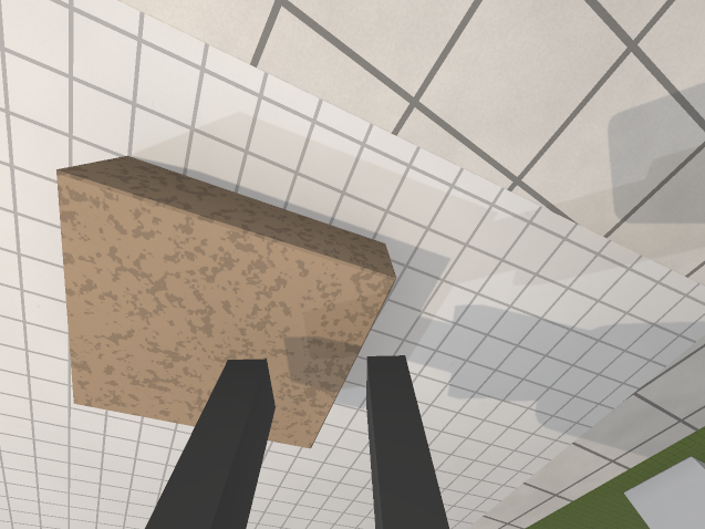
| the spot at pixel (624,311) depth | 14 cm |
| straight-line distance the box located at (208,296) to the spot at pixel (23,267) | 9 cm |
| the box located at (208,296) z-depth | 10 cm |
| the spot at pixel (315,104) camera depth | 10 cm |
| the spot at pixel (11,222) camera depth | 11 cm |
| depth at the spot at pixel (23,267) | 12 cm |
